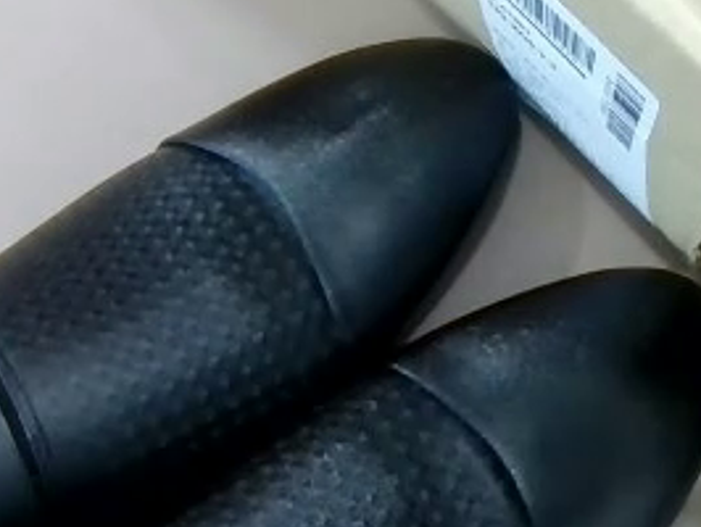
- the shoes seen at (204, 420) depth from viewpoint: 0.209 m
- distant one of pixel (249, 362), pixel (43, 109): Pixel (43, 109)
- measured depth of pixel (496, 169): 0.238 m
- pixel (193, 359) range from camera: 0.208 m
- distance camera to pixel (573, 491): 0.202 m
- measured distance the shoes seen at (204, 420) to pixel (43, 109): 0.144 m
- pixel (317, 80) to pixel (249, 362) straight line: 0.075 m
